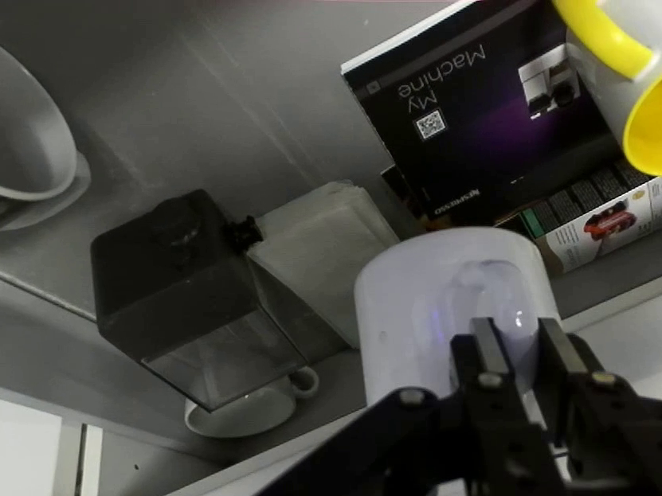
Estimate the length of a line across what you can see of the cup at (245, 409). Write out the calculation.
Real span ≈ 12.0 cm
Edge pixels: (188, 426), (318, 389)
Span in pixels = √((318 − 188)² + (426 − 389)²) = 135 px
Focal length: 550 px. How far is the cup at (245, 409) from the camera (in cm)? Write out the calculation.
Depth = focal length × real span ÷ span in pixels = 550 × 12.0 ÷ 135 = 48.9 cm
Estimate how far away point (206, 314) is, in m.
0.342
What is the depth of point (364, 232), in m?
0.393
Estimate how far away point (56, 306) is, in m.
0.410
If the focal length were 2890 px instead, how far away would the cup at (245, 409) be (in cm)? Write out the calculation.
Depth = focal length × real span ÷ span in pixels = 2890 × 12.0 ÷ 135 = 256.9 cm
